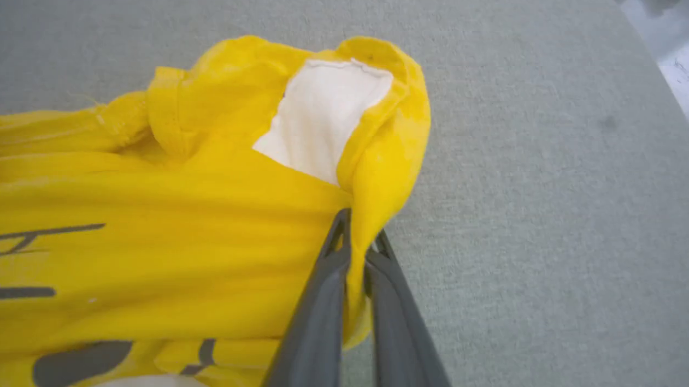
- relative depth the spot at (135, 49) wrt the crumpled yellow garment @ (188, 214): 1.7 inches
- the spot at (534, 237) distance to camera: 5.7 inches
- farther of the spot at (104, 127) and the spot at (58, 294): the spot at (104, 127)
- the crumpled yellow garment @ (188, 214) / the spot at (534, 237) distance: 7.1 inches
